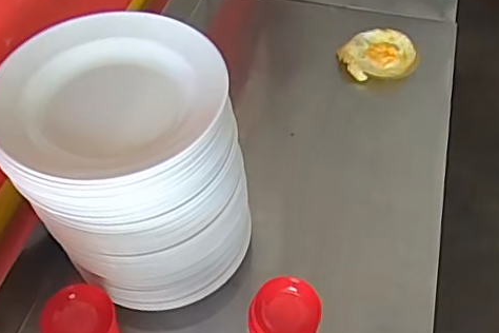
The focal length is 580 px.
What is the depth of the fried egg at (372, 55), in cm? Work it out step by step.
Opposite edges: (337, 58), (416, 51)
Physical size ≈ 13.6 cm
Apparent size = √((416 - 337)² + (58 - 51)²) = 79 px
Depth = focal length · physical size / apparent size = 580 · 13.6 / 79 = 99.8 cm
